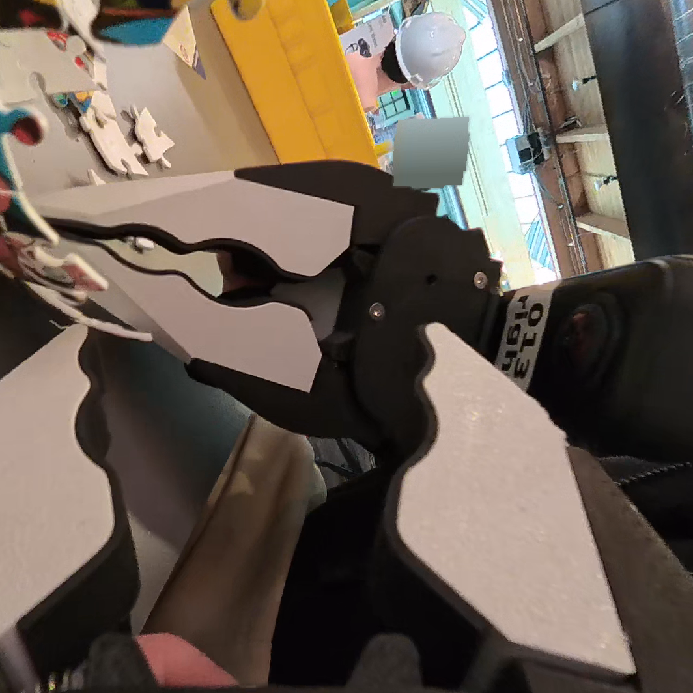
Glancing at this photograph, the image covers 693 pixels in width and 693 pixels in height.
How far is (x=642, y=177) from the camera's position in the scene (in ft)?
13.40

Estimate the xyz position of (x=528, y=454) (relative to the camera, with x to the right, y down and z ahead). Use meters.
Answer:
(0.028, 0.018, 0.091)

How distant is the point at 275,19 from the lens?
0.51 meters

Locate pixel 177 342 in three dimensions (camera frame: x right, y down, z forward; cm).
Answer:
(-5.1, -0.1, 14.7)

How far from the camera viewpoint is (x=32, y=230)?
0.09 meters

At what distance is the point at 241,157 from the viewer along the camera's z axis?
43.7 cm

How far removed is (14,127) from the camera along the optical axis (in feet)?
0.26

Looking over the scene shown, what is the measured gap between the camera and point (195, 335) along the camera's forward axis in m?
0.15

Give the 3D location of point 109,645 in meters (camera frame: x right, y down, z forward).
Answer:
(-0.027, 0.034, 0.054)

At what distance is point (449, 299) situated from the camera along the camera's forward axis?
189 millimetres

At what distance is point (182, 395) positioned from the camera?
21.0 centimetres

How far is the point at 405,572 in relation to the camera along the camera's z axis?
0.07 m
